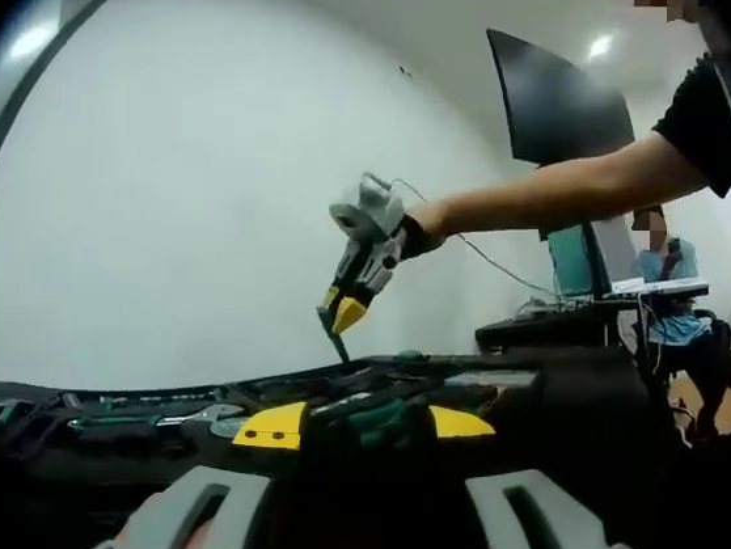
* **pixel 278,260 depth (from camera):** 26.9 in.
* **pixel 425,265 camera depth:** 43.2 in.
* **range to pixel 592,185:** 9.5 in.
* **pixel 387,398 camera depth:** 11.3 in.
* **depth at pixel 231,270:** 23.4 in.
